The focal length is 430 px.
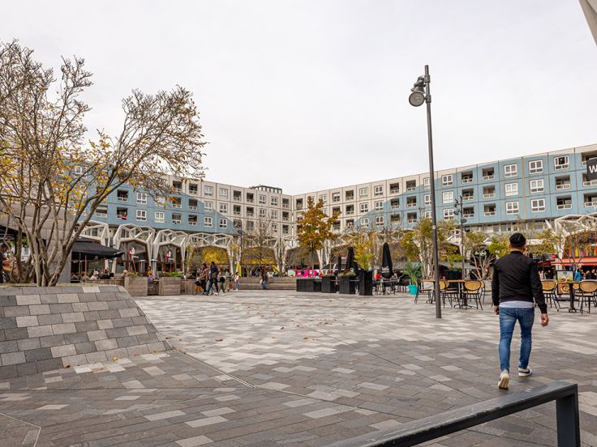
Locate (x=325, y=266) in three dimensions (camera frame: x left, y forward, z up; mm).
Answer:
(-3053, 48955, -4901)

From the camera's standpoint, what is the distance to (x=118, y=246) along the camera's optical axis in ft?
146

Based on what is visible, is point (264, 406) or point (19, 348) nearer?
point (264, 406)

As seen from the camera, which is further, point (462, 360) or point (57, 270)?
point (57, 270)

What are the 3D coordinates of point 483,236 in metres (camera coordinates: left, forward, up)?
(-18.64, 44.26, -1.27)

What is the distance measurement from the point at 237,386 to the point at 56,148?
6.57 meters

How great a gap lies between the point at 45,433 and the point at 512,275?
17.5 ft

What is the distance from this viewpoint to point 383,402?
4593 mm

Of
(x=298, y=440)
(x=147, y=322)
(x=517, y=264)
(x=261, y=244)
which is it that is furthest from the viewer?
(x=261, y=244)

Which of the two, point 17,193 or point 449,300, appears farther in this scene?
point 449,300

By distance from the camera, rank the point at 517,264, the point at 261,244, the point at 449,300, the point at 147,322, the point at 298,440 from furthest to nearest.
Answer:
the point at 261,244 > the point at 449,300 > the point at 147,322 > the point at 517,264 > the point at 298,440

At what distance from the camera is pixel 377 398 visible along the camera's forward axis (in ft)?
15.4

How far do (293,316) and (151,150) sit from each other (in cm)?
648

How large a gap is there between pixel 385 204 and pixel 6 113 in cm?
6272

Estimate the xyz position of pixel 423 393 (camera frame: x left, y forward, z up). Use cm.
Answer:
(-139, 487, -191)

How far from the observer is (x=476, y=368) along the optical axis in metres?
6.07

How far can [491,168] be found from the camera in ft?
186

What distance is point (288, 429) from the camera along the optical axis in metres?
3.76

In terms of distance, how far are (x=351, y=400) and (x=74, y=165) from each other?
28.1 feet

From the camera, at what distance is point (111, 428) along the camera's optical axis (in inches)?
149

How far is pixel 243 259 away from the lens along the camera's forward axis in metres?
50.3

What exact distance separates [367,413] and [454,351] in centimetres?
354

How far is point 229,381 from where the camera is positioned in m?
5.51
